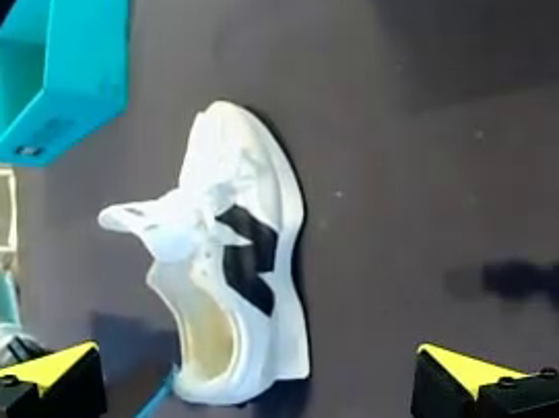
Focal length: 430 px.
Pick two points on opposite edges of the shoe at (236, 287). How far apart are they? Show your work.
Real span ~ 21.9 cm
Edges: (182, 165), (276, 377)
Apparent span = sqrt((276 - 182)**2 + (377 - 165)**2) = 232 px
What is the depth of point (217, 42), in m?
0.499
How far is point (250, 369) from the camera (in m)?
0.344
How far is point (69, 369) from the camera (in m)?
0.094
